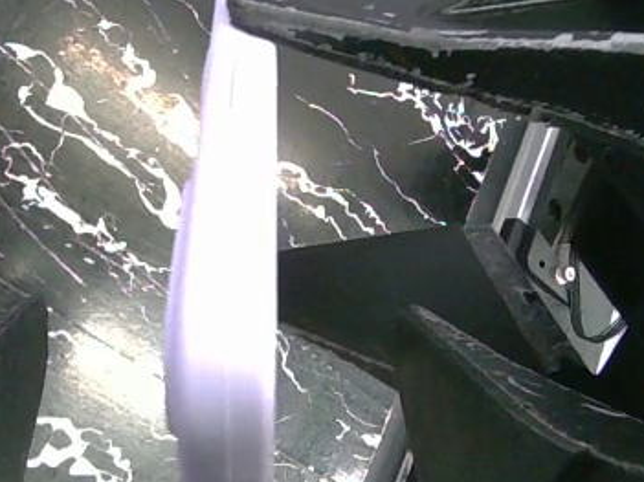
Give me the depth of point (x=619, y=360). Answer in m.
0.170 m.
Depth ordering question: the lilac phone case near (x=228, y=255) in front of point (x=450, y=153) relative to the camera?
Yes.
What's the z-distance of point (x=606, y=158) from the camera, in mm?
164 mm.
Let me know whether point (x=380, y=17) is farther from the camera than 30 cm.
No.
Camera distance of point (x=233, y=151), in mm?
102 mm.
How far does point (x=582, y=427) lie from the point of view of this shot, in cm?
8.5 cm.
